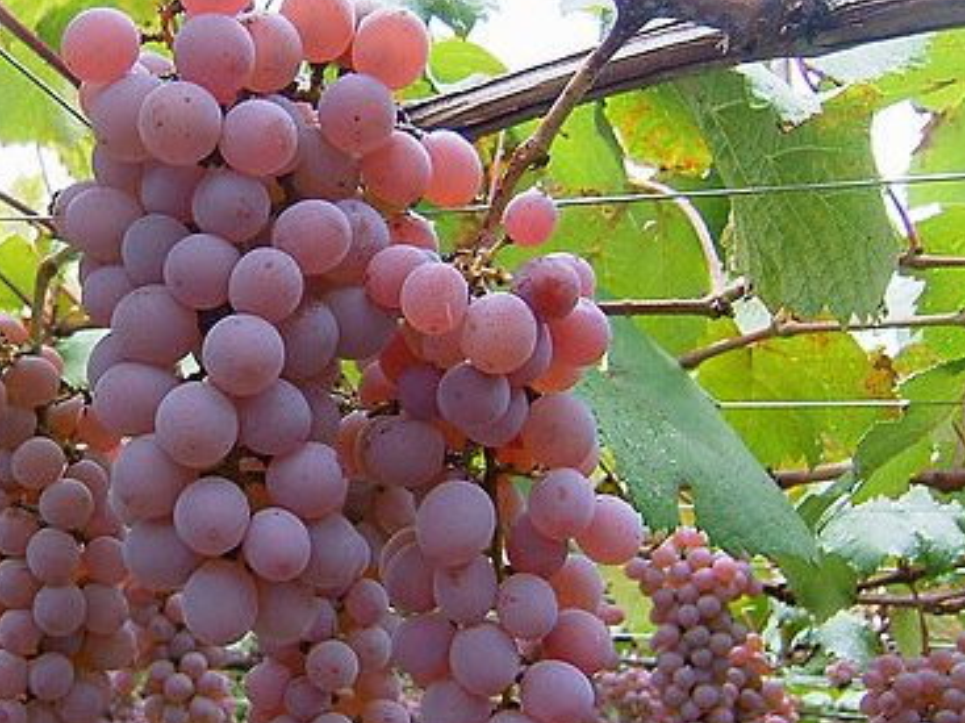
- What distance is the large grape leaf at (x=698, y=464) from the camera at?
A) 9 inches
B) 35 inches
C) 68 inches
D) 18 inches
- B)
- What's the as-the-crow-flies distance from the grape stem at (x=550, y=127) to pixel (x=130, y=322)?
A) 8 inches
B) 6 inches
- B)
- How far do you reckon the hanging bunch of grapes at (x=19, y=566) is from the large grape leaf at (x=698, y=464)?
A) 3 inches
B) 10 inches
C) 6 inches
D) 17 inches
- B)
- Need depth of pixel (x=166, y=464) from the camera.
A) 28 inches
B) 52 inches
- A)
